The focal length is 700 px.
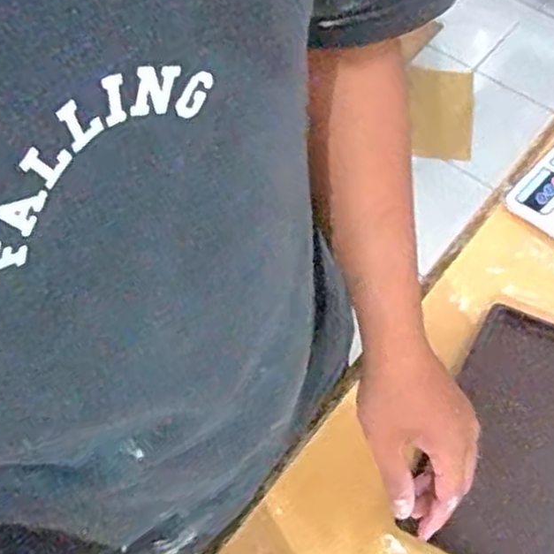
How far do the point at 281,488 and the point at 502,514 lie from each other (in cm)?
19.8

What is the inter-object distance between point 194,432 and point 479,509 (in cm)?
34.5

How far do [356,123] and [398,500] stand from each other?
26.9 centimetres

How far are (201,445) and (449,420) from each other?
0.608 ft

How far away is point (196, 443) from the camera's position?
1.244ft

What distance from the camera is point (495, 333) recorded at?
669 millimetres

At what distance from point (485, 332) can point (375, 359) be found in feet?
0.746

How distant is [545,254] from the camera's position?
0.698 metres

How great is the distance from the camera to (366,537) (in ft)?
1.956

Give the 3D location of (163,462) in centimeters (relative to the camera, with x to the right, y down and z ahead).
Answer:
(-5.7, 9.6, 37.0)

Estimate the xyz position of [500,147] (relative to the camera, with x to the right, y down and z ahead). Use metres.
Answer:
(0.620, -0.358, 1.896)

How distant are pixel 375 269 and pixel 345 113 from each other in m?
0.105

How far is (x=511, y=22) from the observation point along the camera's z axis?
6.159 ft

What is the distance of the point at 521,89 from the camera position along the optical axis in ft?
6.149

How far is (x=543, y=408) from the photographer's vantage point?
2.068 ft

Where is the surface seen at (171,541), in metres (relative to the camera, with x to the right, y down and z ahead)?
(-0.074, 0.190, 0.513)

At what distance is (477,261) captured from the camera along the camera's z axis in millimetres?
704

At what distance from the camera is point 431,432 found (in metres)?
0.475
